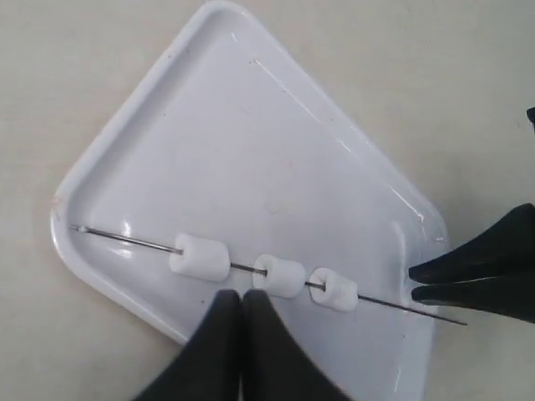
Query: how should u move the fingers to reach the tray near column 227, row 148 (side, height, depth)
Result: 8 millimeters left, 9 millimeters up, 155 millimeters forward
